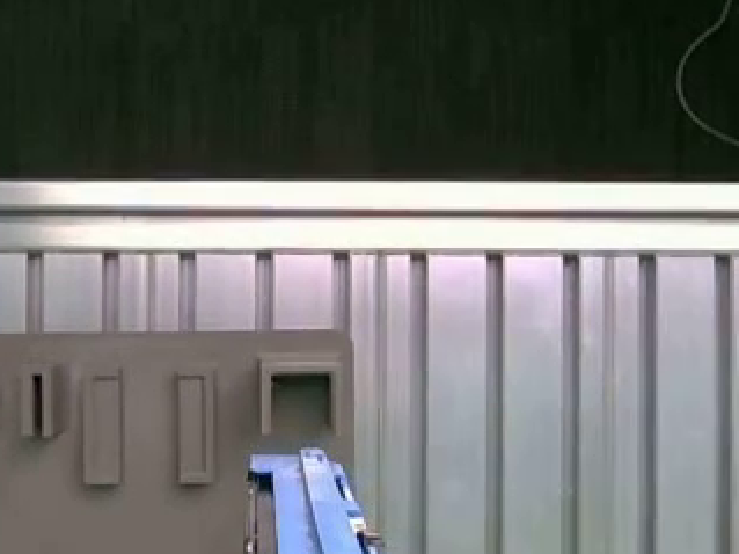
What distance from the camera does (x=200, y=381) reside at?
45.3cm

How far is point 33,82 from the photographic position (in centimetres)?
125.5

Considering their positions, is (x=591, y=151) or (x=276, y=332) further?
(x=591, y=151)

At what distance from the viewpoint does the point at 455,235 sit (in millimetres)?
484

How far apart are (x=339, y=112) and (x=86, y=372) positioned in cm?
90.7

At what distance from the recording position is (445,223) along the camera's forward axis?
1.589 feet

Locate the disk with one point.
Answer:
[316,548]

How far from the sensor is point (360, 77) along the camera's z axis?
1.304 meters

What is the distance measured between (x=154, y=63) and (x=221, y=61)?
0.096m

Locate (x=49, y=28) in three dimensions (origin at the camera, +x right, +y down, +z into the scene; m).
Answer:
(-0.454, -0.353, 1.257)

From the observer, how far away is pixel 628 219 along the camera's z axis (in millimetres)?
494

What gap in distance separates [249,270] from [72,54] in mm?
921

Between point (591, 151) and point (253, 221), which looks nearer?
point (253, 221)

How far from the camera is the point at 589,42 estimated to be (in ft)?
4.392

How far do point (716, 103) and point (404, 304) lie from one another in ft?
3.390

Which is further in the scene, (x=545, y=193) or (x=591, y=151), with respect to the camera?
(x=591, y=151)

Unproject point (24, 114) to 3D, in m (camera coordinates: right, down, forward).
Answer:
(-0.490, -0.231, 1.253)

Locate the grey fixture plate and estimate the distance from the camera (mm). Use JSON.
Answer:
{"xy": [123, 518], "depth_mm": 453}

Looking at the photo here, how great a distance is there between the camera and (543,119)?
1333mm
